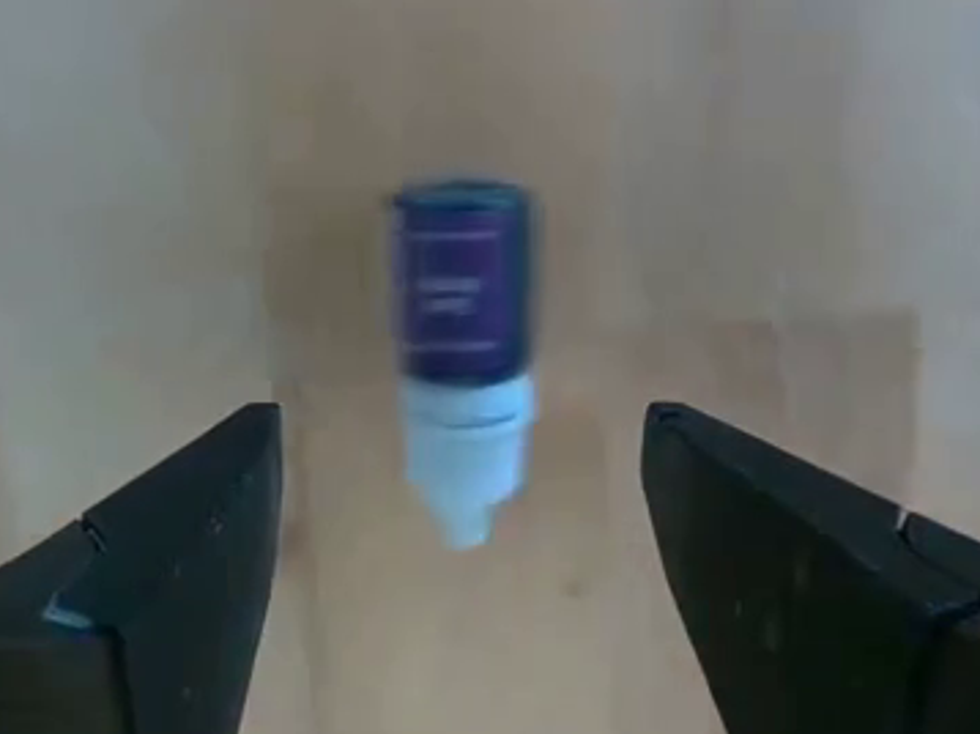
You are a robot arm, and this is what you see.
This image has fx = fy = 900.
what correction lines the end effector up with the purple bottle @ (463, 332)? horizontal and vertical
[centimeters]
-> 0.3 cm left / 1.4 cm up.
